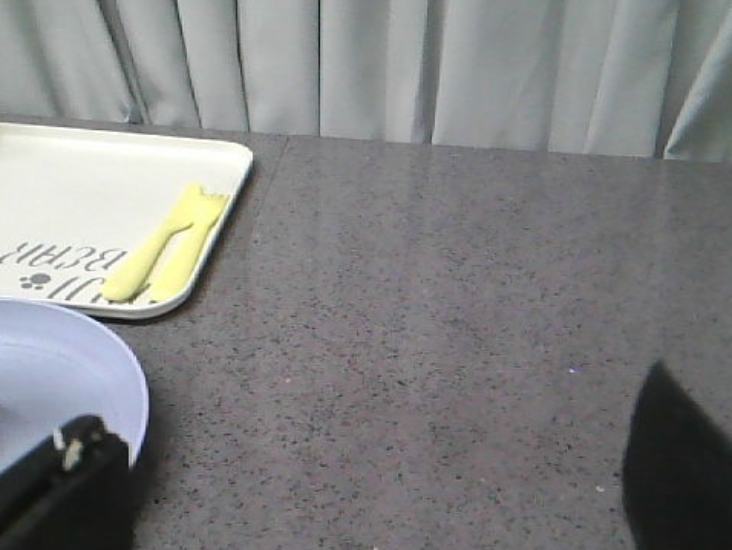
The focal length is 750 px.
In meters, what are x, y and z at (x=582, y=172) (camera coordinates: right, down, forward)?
(0.203, -0.096, 0.710)

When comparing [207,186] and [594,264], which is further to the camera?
[207,186]

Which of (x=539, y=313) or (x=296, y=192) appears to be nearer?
(x=539, y=313)

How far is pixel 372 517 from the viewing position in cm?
37.0

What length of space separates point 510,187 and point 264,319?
0.287 metres

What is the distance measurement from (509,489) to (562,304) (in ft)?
0.580

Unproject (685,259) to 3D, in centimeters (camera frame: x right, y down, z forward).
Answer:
(24.6, -1.2, 58.7)

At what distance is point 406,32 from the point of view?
68.9cm

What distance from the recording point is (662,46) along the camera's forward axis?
0.678 metres

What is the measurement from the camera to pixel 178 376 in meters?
0.447

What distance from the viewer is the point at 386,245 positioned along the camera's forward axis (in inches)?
22.93

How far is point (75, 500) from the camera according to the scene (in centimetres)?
9.8

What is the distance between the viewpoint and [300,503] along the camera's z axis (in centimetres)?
37.5

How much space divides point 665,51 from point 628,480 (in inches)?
25.65

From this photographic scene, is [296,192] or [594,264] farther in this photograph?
[296,192]

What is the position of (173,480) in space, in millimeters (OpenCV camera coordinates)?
(-97, 103, 383)

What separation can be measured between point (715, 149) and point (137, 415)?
0.621 meters

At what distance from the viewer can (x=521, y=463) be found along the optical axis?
40.5 centimetres

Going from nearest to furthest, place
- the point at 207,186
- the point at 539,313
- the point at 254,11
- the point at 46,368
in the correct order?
the point at 46,368
the point at 539,313
the point at 207,186
the point at 254,11

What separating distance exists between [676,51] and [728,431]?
1.302 ft

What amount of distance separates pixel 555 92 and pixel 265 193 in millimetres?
296

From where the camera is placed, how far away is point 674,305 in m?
0.535

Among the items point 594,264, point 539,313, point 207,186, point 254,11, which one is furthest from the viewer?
point 254,11
